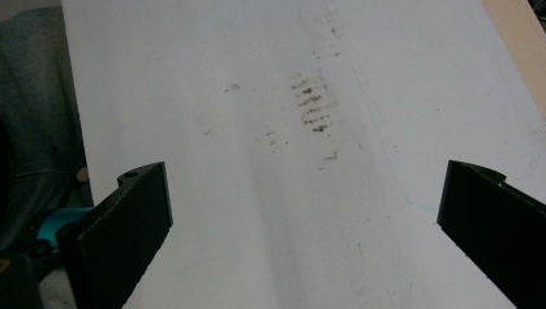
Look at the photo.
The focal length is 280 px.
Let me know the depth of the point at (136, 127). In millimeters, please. It's about 294 mm away.
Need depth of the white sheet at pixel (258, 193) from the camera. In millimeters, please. Its depth is about 289 mm.
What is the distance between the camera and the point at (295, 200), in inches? Depth: 11.4 in.
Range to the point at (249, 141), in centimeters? Roughly 30.0 cm.
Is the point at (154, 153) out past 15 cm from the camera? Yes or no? Yes.
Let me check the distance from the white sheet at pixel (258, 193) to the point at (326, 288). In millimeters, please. The distance is about 113 mm.
